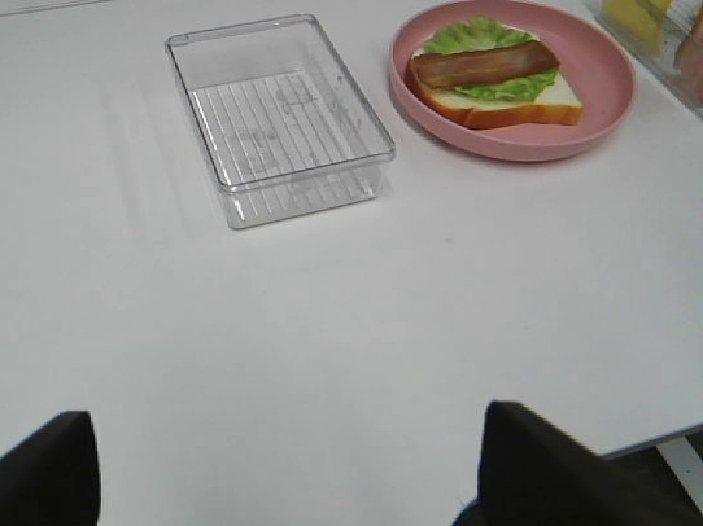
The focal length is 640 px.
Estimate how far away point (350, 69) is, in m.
0.60
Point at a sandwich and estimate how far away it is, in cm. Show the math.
Pixel: (485, 74)
Endpoints: (407, 75), (559, 69)
Span in the image = sqrt((559 - 407)^2 + (75 - 69)^2) = 152 px
True span: about 13.0 cm
Depth = focal length * true span / span in the image = 640 * 13.0 / 152 = 54.7 cm
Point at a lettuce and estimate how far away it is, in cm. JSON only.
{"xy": [479, 33], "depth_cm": 59.0}
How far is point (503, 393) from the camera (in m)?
0.40
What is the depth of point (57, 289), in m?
0.44
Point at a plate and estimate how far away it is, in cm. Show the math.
Pixel: (597, 70)
Endpoints: (391, 80), (634, 80)
Span in the image = 634 - 391 = 243 px
True span: about 20.4 cm
Depth = focal length * true span / span in the image = 640 * 20.4 / 243 = 53.7 cm
